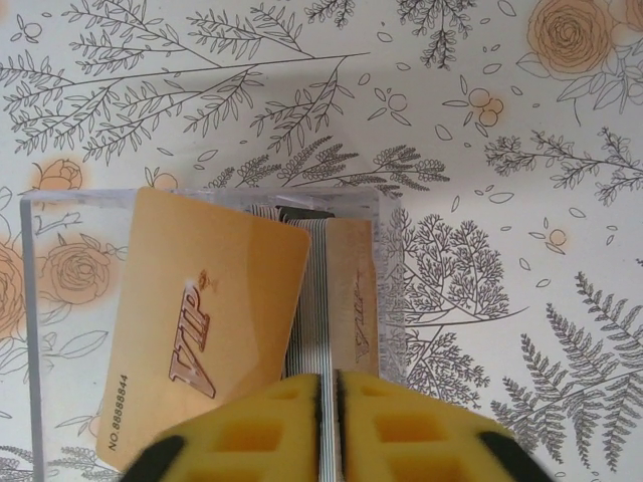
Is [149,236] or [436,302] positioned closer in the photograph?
[149,236]

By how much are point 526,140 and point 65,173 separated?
0.666 ft

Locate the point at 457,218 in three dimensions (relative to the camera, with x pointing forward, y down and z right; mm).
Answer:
(174, -10, 59)

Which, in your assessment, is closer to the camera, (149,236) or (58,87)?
(149,236)

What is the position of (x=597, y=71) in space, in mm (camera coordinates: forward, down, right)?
(176, -77, 124)

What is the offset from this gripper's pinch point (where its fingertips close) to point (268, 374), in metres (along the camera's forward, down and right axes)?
(0.009, -0.001, -0.016)

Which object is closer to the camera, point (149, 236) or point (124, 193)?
point (149, 236)

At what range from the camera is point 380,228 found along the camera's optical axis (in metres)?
0.17

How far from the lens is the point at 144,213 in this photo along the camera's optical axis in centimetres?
11.2

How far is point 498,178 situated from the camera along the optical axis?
17.5cm

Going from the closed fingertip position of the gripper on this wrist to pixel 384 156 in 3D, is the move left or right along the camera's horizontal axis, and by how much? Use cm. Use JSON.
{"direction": "right", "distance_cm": 2.5}

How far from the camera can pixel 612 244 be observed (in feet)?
0.58

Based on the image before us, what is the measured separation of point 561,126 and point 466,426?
16.2cm

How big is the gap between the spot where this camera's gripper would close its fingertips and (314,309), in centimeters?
2.9

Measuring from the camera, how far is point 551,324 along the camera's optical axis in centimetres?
17.7

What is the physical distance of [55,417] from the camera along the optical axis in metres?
0.17

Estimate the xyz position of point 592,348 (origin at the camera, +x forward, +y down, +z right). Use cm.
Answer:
(17.8, 5.0, 12.3)

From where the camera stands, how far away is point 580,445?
0.584 ft

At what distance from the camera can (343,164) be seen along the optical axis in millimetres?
172

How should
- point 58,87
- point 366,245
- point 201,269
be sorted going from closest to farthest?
point 201,269, point 366,245, point 58,87

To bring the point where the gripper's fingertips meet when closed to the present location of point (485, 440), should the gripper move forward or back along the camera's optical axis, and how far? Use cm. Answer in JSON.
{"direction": "back", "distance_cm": 3.4}

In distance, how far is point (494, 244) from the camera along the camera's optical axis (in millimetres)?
175

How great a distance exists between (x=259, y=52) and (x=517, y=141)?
12.1cm

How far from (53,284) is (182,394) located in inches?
3.96

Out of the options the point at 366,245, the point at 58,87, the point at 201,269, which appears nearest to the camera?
the point at 201,269

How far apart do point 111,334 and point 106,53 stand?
0.12 meters
